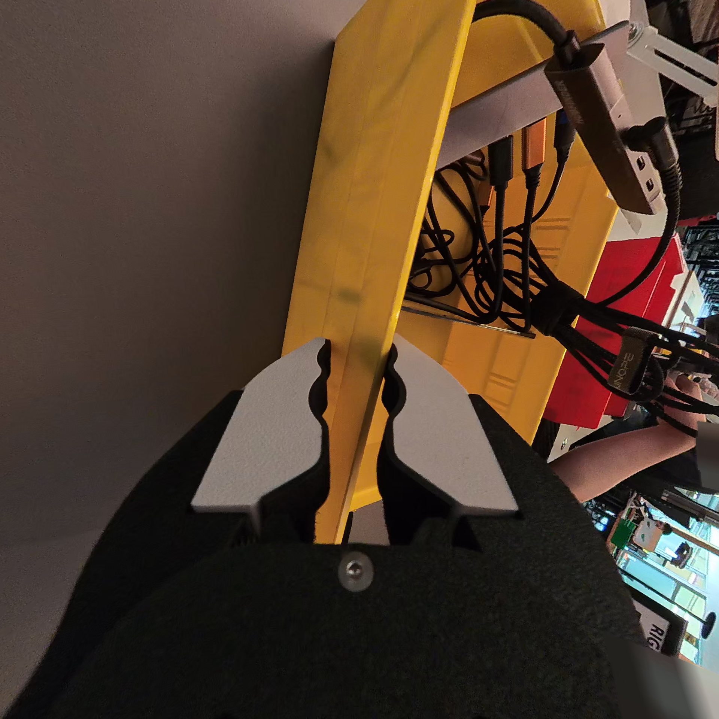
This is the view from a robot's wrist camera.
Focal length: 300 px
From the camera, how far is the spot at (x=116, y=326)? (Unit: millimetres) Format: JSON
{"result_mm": 142}
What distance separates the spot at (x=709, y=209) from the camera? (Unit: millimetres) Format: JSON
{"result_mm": 1229}
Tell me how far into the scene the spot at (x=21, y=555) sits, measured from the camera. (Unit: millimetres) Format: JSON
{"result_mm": 144}
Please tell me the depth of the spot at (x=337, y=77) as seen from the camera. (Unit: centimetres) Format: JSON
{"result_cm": 15.8}
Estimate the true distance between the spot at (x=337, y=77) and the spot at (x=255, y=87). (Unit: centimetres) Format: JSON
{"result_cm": 4.3}
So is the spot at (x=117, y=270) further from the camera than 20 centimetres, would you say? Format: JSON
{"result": false}
